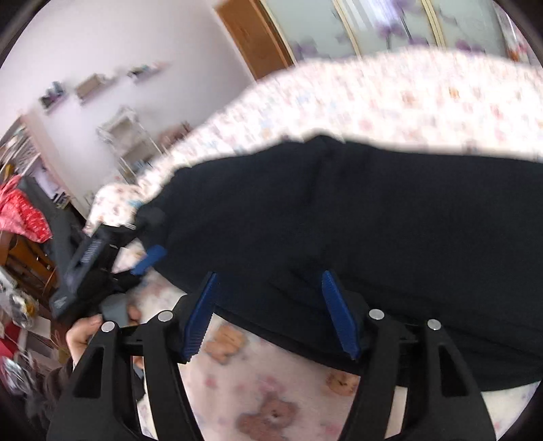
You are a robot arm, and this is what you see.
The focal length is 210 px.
Q: What's the camera depth reading for pixel [180, 105] in cm?
A: The depth of pixel [180, 105] is 208.2 cm.
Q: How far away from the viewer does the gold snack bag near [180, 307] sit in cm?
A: I don't see a gold snack bag.
Q: Locate the pants and estimate the distance from the camera (cm).
A: [373, 221], 14.9 cm
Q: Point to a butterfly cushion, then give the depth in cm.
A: I don't see the butterfly cushion anywhere in the frame.
